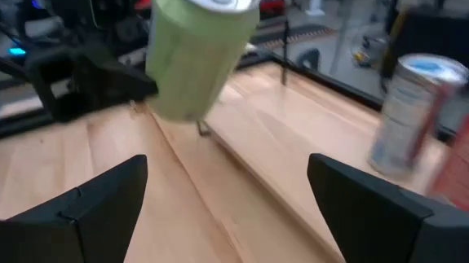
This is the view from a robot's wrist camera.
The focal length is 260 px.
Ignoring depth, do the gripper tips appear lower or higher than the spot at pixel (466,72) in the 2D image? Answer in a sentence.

The gripper tips are lower in the 2D image.

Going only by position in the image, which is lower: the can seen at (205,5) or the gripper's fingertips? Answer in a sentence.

In the image, the gripper's fingertips appear lower than the can seen at (205,5).

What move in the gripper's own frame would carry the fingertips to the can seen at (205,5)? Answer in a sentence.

The hand-frame displacement from the fingertips to the can seen at (205,5) is 11mm to the left, 63mm up and 51mm forward.

